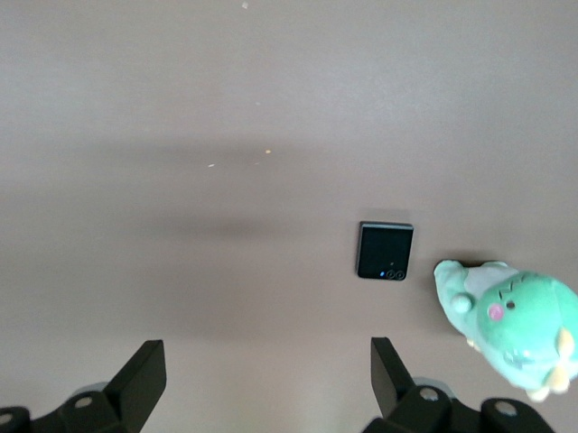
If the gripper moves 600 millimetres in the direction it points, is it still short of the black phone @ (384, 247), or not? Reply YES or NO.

NO

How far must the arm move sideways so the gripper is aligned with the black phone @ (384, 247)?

Right by 15 centimetres

